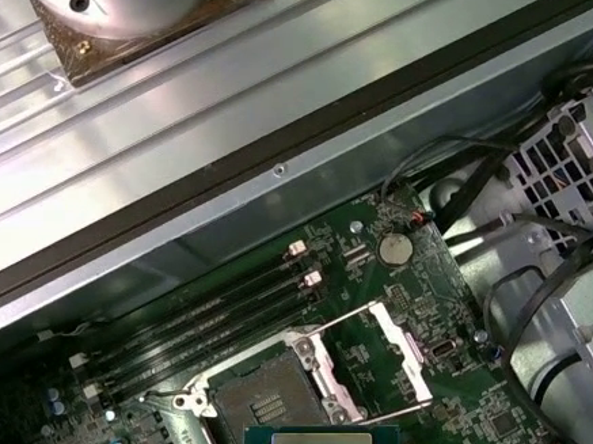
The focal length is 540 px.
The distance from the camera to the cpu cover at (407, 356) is 0.276 metres.
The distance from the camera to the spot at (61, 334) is 0.302 metres.
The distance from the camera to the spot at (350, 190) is 0.330 metres.
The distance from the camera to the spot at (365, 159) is 0.266 metres.
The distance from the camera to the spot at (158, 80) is 0.386 metres.
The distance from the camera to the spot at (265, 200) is 0.250 metres.
